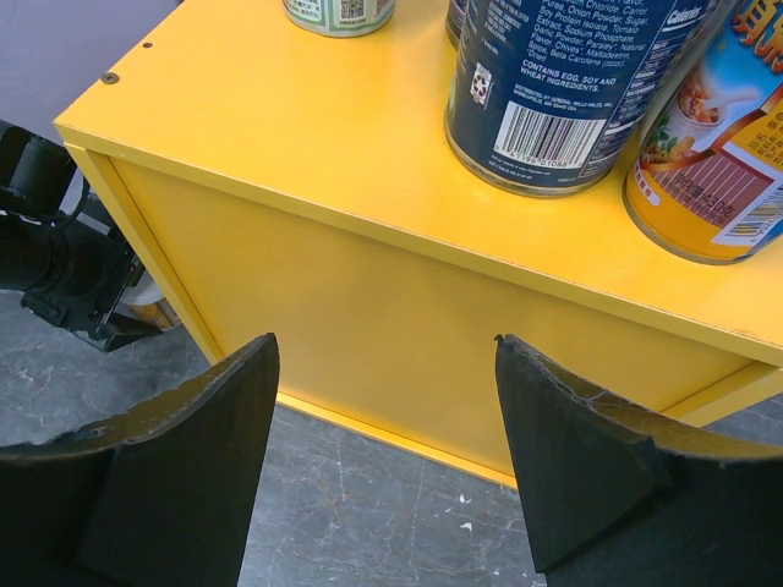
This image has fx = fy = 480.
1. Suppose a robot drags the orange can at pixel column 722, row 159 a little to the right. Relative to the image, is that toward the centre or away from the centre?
away from the centre
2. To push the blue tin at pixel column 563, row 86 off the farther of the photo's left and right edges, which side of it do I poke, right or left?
right
